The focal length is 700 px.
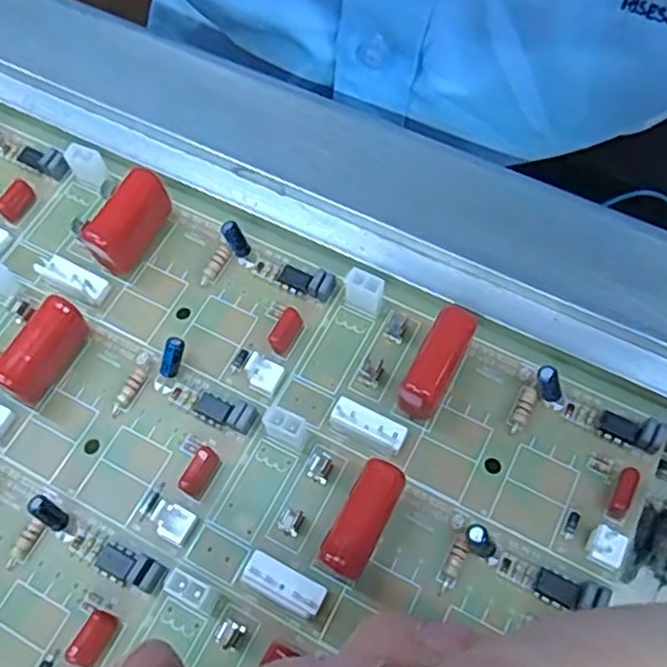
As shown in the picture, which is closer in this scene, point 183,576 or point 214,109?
point 183,576

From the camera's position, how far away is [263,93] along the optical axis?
0.217m

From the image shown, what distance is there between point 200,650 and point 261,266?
4.07 inches

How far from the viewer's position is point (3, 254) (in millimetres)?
209

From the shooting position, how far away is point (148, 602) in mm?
167

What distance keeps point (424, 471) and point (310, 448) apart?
0.098ft

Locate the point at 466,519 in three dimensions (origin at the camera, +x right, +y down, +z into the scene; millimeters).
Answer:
(33, 46, 172)

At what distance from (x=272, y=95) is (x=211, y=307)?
0.070 meters

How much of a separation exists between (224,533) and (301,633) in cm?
3.0

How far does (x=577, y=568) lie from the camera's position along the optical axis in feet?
0.542

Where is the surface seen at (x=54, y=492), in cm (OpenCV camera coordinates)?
(-7.2, 4.1, 17.8)

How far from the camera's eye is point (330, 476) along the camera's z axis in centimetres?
17.8

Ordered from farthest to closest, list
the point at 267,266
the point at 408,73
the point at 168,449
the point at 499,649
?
the point at 408,73 > the point at 267,266 > the point at 168,449 > the point at 499,649

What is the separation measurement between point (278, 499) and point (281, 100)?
121mm

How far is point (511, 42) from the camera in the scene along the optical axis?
0.710 feet

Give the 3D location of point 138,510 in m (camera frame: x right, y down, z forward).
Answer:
(-0.049, 0.045, 0.176)

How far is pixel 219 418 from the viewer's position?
18.3 cm

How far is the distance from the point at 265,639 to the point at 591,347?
11.1 centimetres

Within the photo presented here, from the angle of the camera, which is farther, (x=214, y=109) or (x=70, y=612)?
(x=214, y=109)

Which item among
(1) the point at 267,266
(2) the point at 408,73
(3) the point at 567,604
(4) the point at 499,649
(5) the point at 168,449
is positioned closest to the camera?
(4) the point at 499,649

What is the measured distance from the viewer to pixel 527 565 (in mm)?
167

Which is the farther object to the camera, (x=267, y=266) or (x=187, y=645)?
(x=267, y=266)

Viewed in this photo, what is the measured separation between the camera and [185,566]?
6.70 inches
